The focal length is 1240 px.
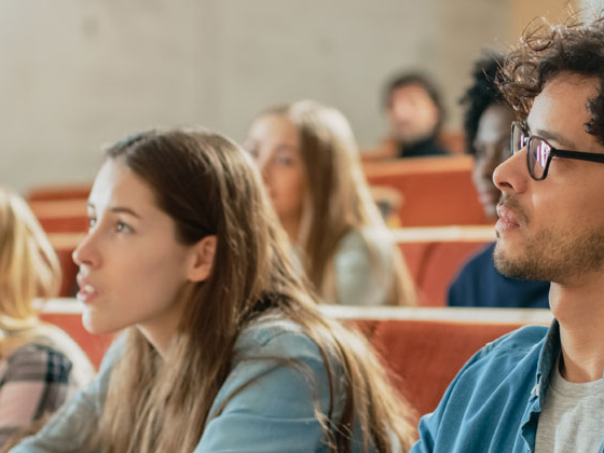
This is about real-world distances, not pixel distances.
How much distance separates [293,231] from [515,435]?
1.72m

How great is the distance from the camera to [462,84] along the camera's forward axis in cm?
804

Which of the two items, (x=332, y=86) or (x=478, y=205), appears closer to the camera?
(x=478, y=205)

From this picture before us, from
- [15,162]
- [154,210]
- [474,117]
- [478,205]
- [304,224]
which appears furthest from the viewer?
[15,162]

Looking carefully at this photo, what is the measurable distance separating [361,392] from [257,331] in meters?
0.16

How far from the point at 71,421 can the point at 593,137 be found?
0.98 m

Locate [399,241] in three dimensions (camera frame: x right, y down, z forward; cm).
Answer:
(24, 4, 297)

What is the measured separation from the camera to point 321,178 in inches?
114

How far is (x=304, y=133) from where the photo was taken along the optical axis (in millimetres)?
2910

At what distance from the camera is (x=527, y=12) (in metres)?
7.96

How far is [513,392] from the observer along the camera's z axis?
1.26 meters

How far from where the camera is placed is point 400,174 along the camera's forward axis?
420 centimetres

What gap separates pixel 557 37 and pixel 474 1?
6.89 meters

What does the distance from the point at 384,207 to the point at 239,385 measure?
2319mm

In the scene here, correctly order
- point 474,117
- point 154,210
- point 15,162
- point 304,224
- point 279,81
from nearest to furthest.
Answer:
point 154,210 < point 474,117 < point 304,224 < point 15,162 < point 279,81

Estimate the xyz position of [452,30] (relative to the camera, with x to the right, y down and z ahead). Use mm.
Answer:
(959, -1247, 7843)

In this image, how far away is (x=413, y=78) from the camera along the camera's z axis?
5.69 m

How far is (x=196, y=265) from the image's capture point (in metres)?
1.74

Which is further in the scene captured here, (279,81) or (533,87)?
(279,81)

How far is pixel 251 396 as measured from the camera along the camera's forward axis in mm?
1557

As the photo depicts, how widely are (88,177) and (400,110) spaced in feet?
5.28

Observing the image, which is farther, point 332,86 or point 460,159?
point 332,86

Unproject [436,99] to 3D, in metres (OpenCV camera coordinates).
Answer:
(0.61, -0.58, 5.61)
